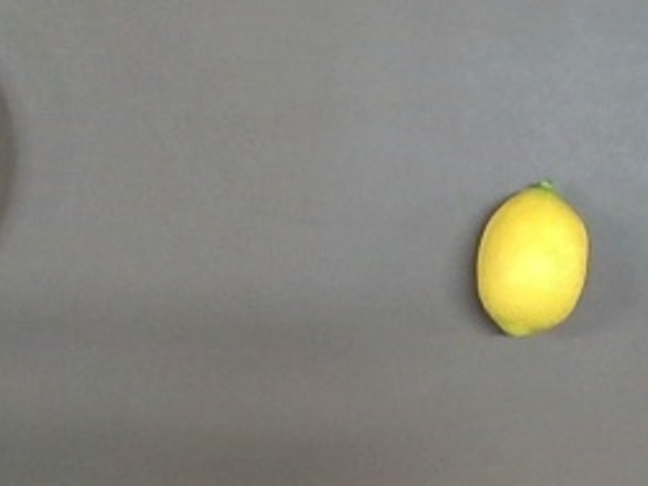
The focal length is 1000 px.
Question: If you guide a person facing the camera toward the lemon by clock directions, with 12 straight ahead, is it closer to 9 o'clock or 3 o'clock?
Answer: 9 o'clock.

Question: If the goal is to get the lemon farther from the photo's vertical midline, should I tap its left or right side?
Answer: Left.

